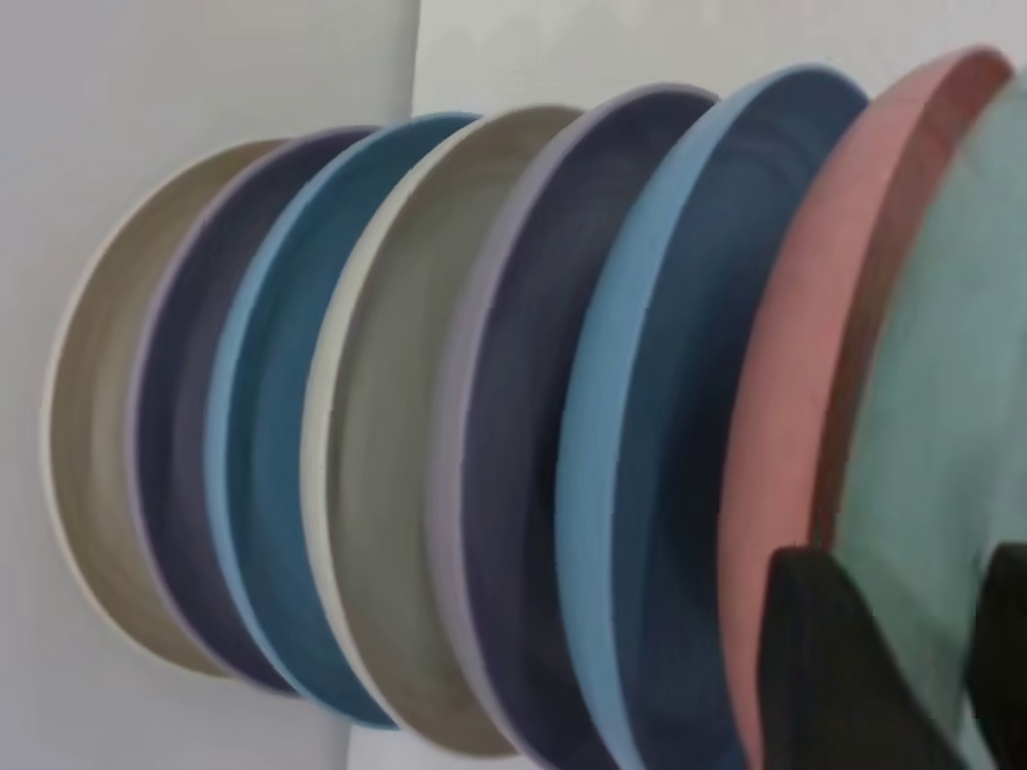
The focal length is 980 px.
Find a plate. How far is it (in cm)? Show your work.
Position in the image: (511, 344)
Endpoints: (503, 728), (596, 109)
Span in the image = √((596 − 503)² + (728 − 109)²) = 626 px
Real span ≈ 14.2 cm
Distance = focal length × real span ÷ span in the image = 980 × 14.2 ÷ 626 = 22.2 cm
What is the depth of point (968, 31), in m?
0.353
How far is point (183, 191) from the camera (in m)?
0.300
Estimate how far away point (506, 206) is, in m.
0.219
